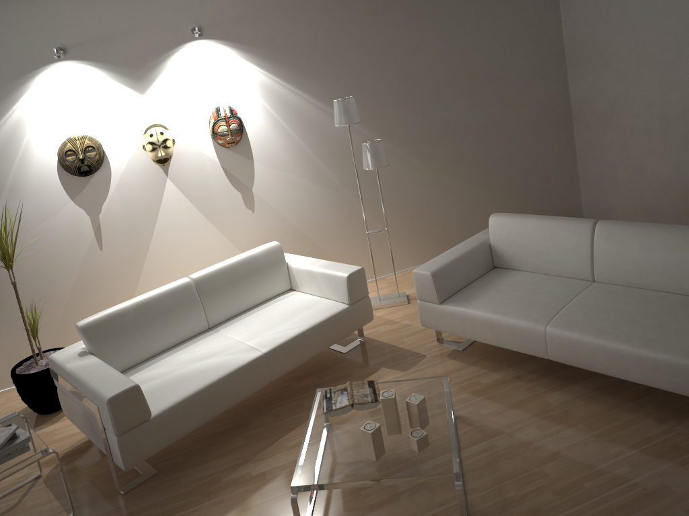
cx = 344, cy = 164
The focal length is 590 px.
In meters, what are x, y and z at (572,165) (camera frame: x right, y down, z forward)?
(2.25, 0.02, 5.79)

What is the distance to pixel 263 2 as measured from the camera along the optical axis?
468 centimetres

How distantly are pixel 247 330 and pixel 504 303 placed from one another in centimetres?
157

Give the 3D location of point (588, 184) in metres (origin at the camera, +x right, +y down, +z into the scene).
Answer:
(2.37, 0.20, 5.73)

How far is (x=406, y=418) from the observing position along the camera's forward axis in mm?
2757

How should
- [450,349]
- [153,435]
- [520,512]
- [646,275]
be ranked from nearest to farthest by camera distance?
[520,512], [153,435], [646,275], [450,349]

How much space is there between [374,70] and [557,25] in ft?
6.26

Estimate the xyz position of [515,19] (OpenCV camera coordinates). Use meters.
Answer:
(1.57, -1.33, 5.42)

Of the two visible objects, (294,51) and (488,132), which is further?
(488,132)

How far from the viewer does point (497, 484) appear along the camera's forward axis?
259 cm

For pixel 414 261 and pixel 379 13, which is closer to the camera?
pixel 379 13

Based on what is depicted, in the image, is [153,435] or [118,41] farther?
[118,41]

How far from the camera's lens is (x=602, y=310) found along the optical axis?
3.12m

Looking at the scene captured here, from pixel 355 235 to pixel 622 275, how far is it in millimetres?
2318

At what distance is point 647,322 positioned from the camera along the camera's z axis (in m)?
2.93

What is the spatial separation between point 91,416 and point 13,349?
5.85 ft

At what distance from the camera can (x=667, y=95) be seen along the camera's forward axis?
463cm

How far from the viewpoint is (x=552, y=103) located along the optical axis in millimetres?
5644

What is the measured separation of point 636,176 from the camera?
16.8 ft

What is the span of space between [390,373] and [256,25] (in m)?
2.79

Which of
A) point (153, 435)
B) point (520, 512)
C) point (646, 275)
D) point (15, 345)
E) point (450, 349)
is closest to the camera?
point (520, 512)

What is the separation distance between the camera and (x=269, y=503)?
2720 mm

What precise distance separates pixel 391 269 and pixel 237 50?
2.32 metres
